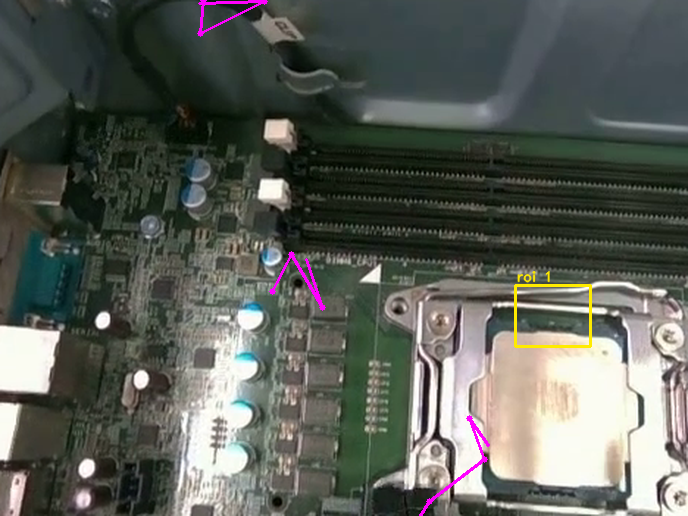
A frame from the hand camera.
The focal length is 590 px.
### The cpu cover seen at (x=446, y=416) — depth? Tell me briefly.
6.6 inches, roughly.

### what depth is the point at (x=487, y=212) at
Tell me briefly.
Somewhere near 7.4 inches.

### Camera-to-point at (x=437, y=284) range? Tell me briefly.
The depth is 7.2 inches.

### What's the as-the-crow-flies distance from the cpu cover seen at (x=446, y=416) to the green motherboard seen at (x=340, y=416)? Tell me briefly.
About 1.2 inches, straight-line.

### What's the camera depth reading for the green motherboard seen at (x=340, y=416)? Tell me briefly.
Looks like 6.8 inches.

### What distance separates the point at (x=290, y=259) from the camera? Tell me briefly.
7.4 inches.

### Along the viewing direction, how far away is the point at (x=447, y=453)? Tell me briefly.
Approximately 6.5 inches.

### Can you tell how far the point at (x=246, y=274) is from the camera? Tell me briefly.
The point at (x=246, y=274) sits about 7.3 inches away.

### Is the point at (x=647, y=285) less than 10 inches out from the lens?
yes

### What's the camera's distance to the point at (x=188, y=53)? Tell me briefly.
I'd estimate 6.8 inches.

